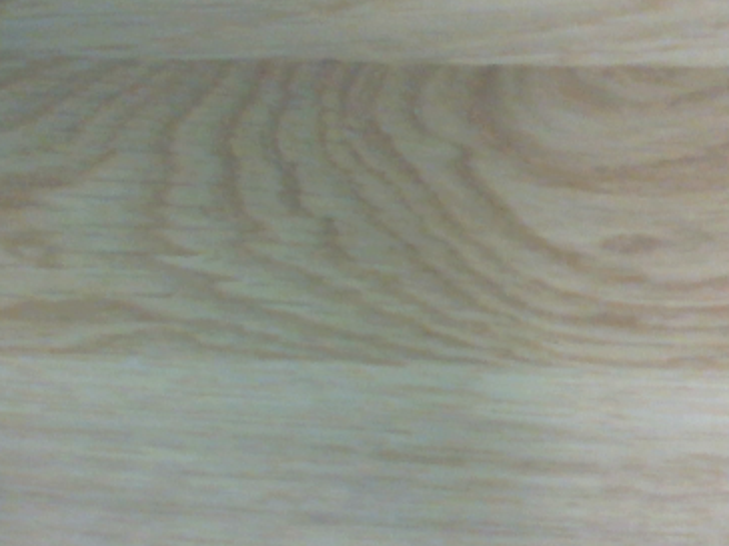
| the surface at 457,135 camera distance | 21.2 cm |
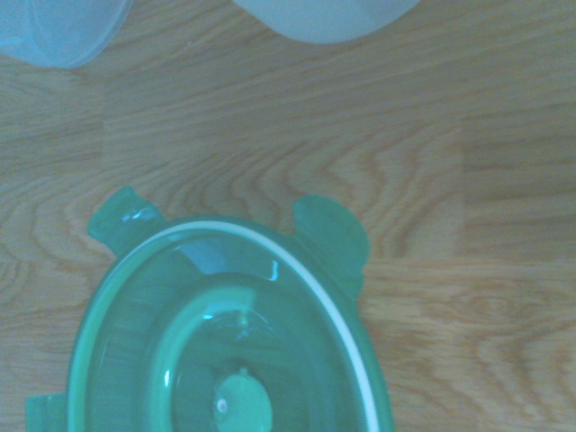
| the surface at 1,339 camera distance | 31.3 cm |
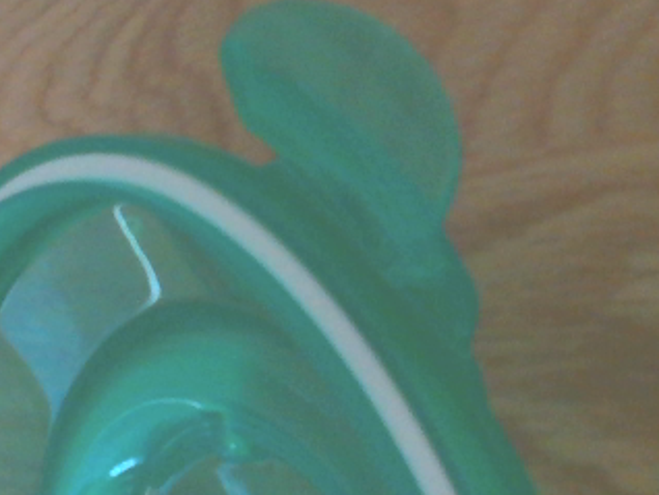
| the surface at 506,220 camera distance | 15.7 cm |
